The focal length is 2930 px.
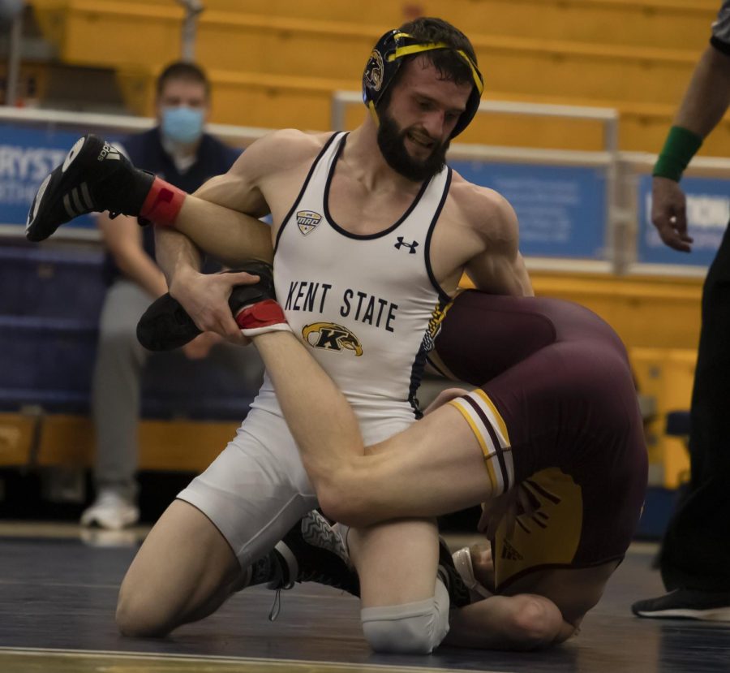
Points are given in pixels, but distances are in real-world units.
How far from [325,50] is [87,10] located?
68.4 inches

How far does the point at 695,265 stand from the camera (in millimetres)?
13141

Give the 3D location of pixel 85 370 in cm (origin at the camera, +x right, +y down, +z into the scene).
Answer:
(-116, 14, 1219)

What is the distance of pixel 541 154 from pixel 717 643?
6565 mm

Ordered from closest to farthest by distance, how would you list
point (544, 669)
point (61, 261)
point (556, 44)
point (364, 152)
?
point (544, 669)
point (364, 152)
point (61, 261)
point (556, 44)

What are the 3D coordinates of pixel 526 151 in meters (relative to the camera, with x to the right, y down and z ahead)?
(0.71, -0.81, 12.81)

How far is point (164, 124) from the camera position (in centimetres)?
1191

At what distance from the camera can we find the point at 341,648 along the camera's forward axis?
5863 millimetres

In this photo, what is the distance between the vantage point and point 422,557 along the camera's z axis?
19.0 ft

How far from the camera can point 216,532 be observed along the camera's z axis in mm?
6066

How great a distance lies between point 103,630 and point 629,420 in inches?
46.2

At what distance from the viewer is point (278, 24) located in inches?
715

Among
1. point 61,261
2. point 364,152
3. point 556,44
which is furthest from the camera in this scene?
point 556,44

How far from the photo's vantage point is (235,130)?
41.4 ft

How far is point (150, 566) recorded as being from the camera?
5.95m

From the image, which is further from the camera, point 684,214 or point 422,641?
point 684,214

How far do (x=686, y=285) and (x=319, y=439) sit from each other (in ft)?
24.8

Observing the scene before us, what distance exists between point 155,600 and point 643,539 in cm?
679

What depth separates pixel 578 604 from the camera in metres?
6.30

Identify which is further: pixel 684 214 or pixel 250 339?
pixel 684 214

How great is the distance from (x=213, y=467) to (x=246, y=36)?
39.4ft

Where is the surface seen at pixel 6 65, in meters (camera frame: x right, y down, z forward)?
(-1.88, -1.42, 15.38)

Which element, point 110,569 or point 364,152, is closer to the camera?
point 364,152
